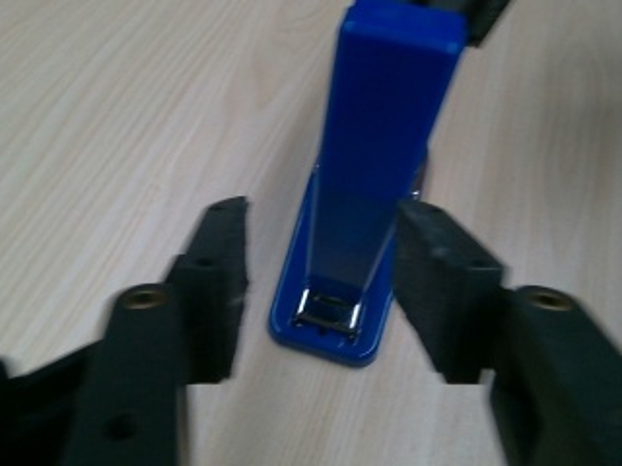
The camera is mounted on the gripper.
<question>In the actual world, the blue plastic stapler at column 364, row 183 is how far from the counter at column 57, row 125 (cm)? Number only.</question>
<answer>22.7</answer>
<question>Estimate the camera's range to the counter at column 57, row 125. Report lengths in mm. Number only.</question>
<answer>245</answer>
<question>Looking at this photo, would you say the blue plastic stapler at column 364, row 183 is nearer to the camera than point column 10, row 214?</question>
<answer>yes</answer>
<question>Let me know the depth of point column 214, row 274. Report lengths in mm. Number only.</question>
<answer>74</answer>
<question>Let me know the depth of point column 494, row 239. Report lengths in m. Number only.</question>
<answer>0.215</answer>
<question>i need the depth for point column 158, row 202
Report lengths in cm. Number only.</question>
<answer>22.0</answer>
